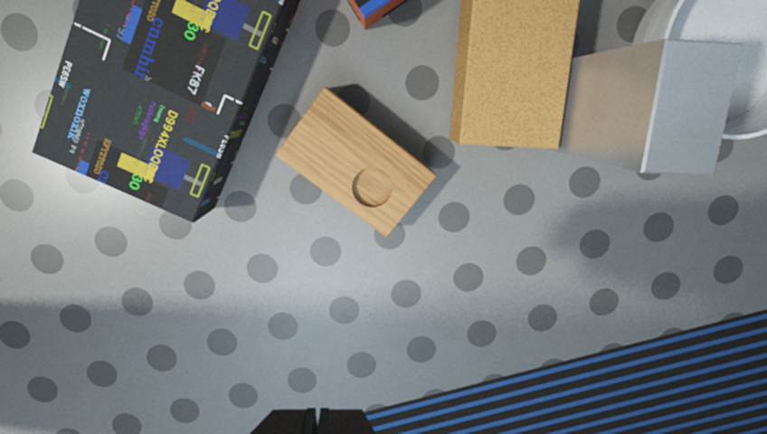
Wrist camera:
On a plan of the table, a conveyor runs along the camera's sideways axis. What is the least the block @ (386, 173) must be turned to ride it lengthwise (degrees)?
38°
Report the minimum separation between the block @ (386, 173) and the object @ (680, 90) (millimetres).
59 mm
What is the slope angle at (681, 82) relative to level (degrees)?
0°
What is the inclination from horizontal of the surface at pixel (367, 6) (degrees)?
1°
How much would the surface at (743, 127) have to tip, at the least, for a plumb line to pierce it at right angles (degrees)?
88°
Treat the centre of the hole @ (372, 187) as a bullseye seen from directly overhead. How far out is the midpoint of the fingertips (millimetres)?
29 mm
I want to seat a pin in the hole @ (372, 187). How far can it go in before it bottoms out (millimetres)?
4 mm
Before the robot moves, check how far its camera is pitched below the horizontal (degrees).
76°
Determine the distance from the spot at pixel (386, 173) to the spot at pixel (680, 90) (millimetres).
123 mm
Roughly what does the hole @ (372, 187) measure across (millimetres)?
20 mm
